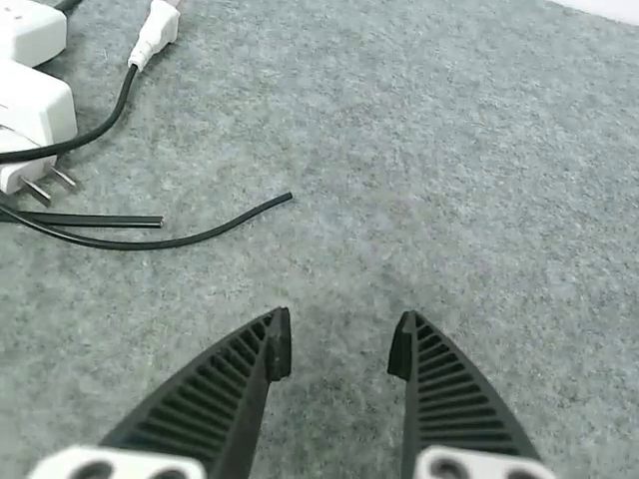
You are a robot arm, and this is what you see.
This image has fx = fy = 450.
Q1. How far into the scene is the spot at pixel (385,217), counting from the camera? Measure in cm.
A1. About 22.3 cm

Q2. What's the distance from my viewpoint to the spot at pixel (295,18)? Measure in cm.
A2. About 29.0 cm

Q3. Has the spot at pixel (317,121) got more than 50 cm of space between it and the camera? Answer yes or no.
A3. No

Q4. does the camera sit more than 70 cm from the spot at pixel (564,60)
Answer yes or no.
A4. No

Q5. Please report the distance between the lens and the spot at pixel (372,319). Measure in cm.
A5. About 19.4 cm

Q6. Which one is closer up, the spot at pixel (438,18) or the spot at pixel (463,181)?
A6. The spot at pixel (463,181)

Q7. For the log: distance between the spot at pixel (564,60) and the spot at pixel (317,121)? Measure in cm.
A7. About 21.0 cm

